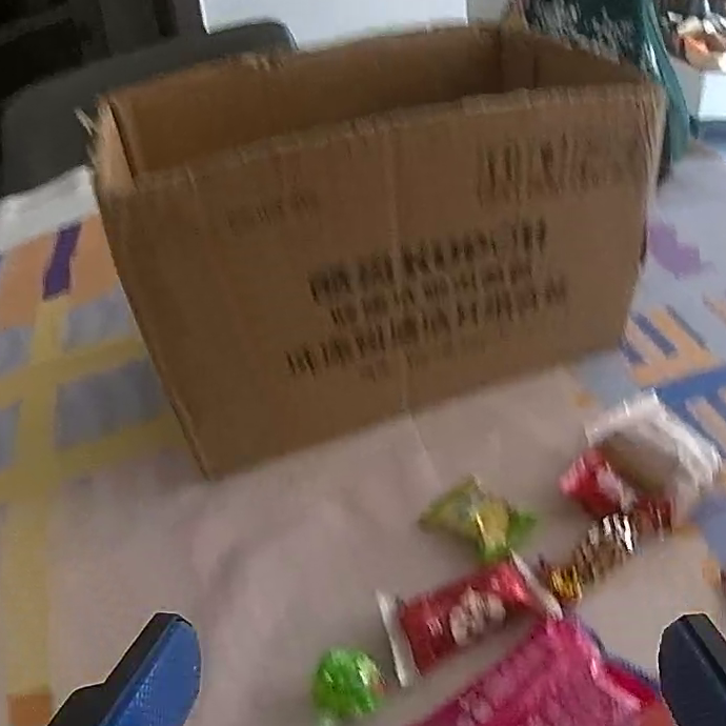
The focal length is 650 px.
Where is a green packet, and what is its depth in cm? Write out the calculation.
Location: (476, 516)
Opposite edges: (437, 498), (522, 547)
Apparent span = √((522 − 437)² + (547 − 498)²) = 98 px
Real span ≈ 4.1 cm
Depth = focal length × real span ÷ apparent span = 650 × 4.1 ÷ 98 = 27.2 cm
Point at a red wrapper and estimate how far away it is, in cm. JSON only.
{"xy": [462, 614], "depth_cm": 22.3}
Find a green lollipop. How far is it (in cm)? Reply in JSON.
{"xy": [345, 683], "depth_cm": 20.5}
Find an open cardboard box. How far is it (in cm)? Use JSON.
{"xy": [379, 247], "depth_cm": 23.8}
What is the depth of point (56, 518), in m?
0.283
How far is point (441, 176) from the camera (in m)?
0.224
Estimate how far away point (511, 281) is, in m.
0.276
